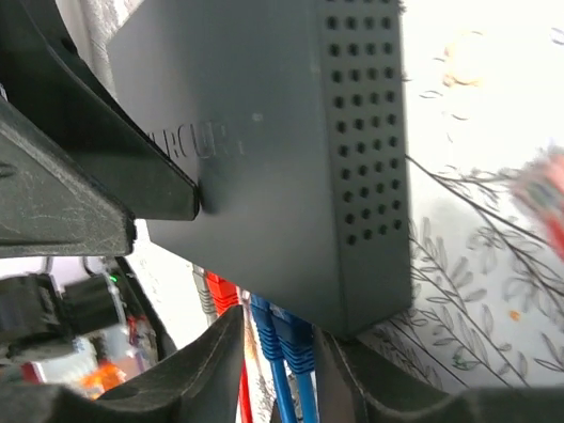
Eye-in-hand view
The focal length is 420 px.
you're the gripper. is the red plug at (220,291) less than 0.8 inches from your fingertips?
no
